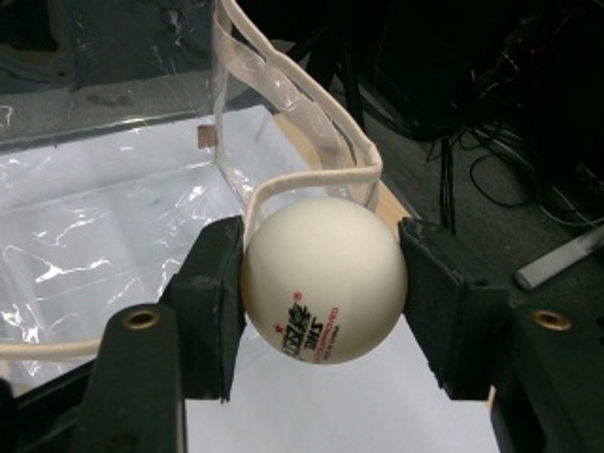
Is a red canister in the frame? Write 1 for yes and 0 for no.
0
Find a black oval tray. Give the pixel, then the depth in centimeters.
Not in frame.
